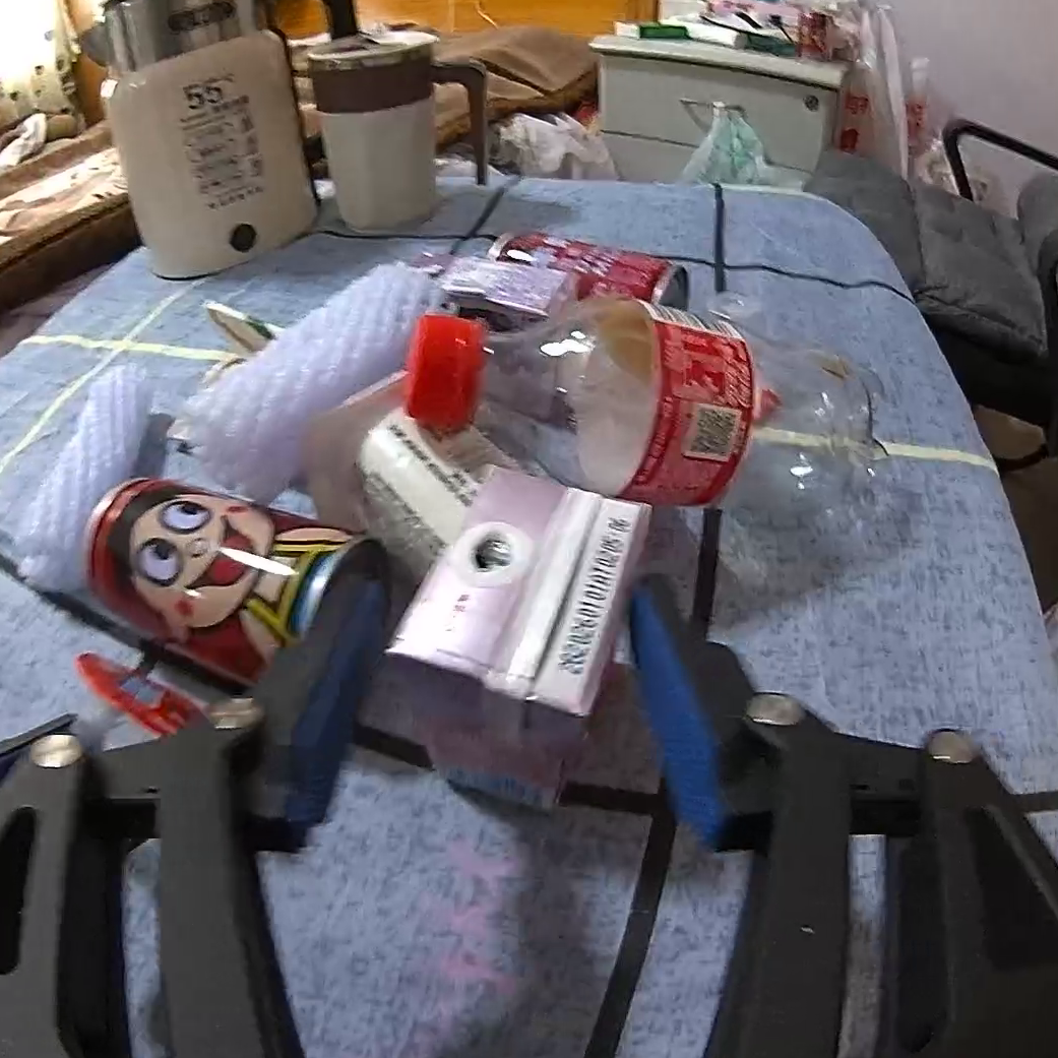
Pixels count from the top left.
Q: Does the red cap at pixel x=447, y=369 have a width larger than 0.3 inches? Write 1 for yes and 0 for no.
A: 1
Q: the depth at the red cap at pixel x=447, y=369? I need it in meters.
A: approx. 0.162 meters
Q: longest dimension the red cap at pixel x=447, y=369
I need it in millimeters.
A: approx. 32 millimeters
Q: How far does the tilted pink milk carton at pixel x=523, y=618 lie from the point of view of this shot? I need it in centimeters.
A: approx. 10.7 centimeters
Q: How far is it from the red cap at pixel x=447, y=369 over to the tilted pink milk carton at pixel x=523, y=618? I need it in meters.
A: approx. 0.076 meters
